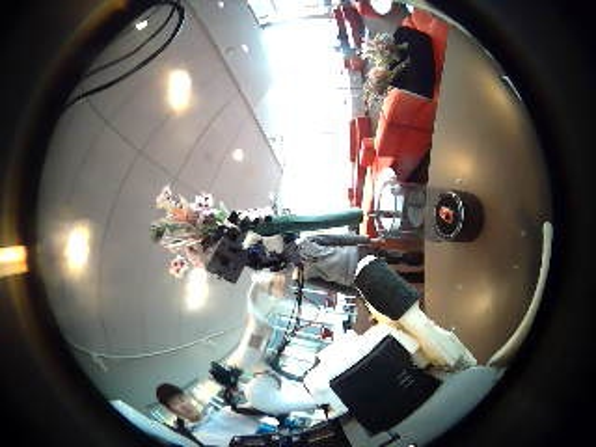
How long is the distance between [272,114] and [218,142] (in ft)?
10.71

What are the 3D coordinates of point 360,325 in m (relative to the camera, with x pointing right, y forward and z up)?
(1.734, 2.891, -2.717)

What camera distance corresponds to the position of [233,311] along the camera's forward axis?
7.910ft

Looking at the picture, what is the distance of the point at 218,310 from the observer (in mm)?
2050

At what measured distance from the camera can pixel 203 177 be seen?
6.416 feet

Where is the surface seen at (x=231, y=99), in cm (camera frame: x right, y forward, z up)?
(-146.5, 250.1, 287.1)

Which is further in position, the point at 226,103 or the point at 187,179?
the point at 226,103

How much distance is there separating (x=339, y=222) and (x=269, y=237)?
14.6 cm

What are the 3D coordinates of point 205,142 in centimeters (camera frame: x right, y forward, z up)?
(-148.9, 195.3, 132.3)

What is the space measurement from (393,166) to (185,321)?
136.45 inches

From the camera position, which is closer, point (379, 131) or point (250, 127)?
point (379, 131)

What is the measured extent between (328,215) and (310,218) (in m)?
0.04

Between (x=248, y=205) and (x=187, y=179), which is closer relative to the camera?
(x=187, y=179)

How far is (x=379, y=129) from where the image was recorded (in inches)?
46.44

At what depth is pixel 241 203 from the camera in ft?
9.49

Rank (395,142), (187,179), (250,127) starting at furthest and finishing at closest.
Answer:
(250,127) → (187,179) → (395,142)

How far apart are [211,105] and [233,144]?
3.165 ft

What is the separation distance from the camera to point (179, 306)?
135.4cm

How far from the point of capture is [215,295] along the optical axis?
80.22 inches

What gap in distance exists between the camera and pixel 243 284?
9.278 feet

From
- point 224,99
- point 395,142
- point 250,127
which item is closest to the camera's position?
point 395,142

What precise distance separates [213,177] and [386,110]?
2553 millimetres

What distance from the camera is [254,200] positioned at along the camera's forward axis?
11.080 ft
